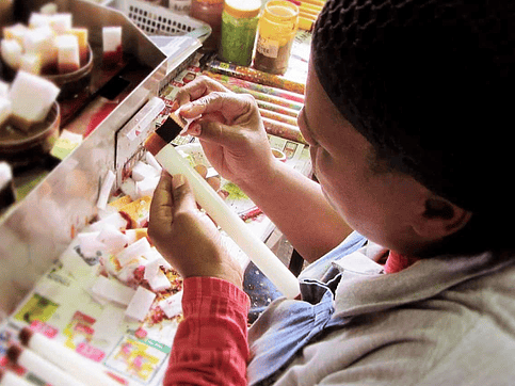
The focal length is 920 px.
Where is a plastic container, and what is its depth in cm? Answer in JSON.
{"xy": [157, 18], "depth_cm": 159.1}
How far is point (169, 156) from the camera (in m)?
1.270
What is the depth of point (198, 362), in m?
1.087
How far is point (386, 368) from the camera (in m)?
0.938
